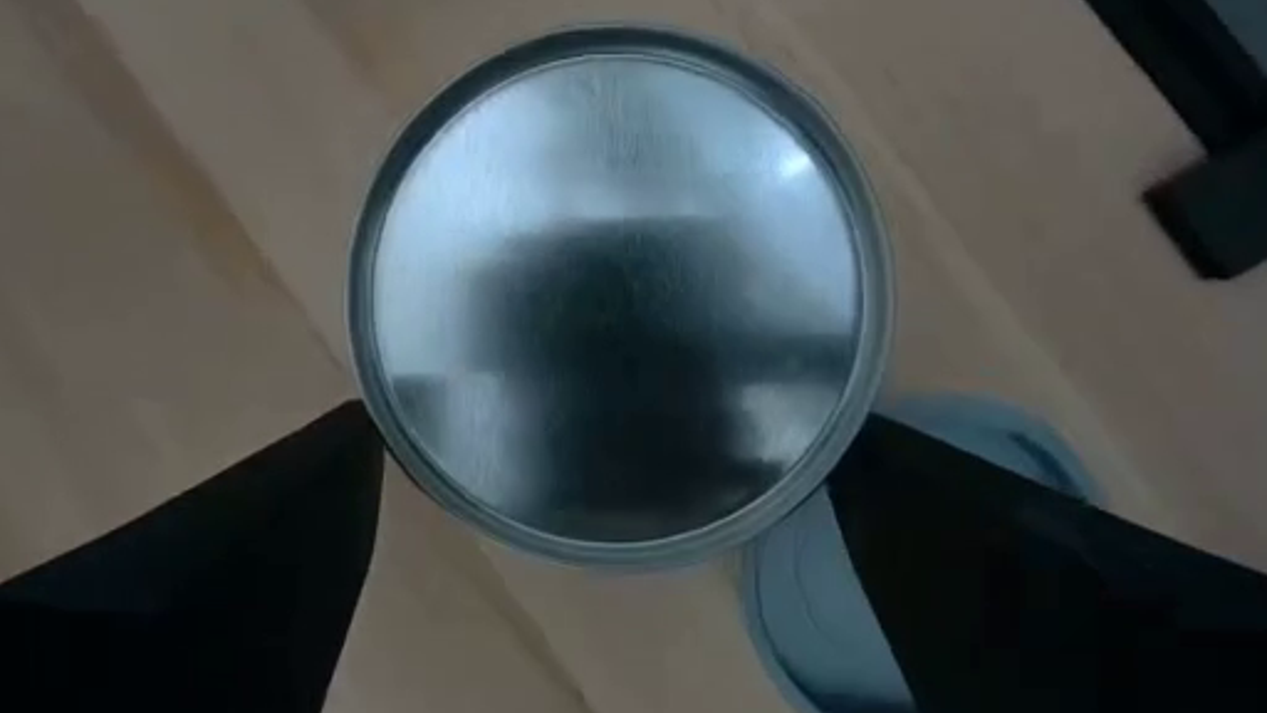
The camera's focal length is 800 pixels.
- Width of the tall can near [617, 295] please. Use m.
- 0.063 meters
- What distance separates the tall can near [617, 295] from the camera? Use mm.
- 93 millimeters
